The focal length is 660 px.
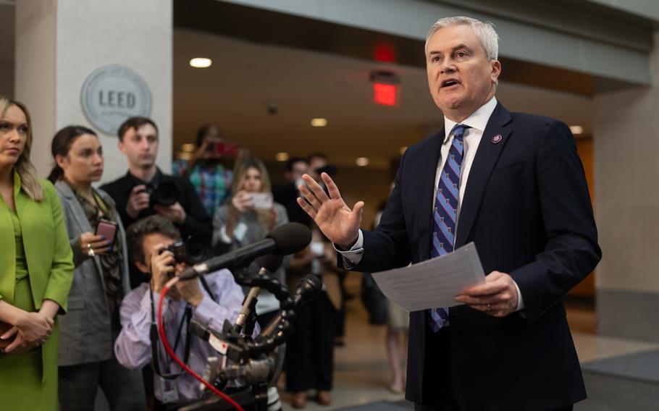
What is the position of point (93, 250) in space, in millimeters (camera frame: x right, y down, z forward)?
(-938, 177, 2635)

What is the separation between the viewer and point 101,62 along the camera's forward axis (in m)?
3.65

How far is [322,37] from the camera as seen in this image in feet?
16.9

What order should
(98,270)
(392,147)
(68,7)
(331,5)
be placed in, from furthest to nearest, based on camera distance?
(392,147) > (331,5) > (68,7) > (98,270)

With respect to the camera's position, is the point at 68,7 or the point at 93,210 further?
the point at 68,7

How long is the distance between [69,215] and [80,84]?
1.00 meters

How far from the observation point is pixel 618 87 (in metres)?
7.17

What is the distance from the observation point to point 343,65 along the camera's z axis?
6.69 metres

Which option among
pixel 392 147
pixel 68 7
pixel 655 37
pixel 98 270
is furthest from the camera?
pixel 392 147

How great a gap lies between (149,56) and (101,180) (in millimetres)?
776

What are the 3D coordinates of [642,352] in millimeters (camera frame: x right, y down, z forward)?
(2924, 1376, 6199)

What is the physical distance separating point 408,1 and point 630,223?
12.2 ft

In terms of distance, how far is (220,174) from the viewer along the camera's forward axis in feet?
15.0

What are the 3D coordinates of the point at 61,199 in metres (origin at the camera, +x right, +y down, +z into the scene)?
(-1.16, -0.03, 2.86)

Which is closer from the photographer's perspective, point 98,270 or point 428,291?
point 428,291

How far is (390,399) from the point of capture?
455cm

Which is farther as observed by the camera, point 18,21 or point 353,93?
point 353,93

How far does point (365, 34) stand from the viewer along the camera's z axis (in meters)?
5.11

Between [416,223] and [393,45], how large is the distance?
4021 millimetres

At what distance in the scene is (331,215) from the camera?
160 cm

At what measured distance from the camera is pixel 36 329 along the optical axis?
92.0 inches

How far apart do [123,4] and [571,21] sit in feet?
13.8

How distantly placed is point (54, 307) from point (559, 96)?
7.27 m
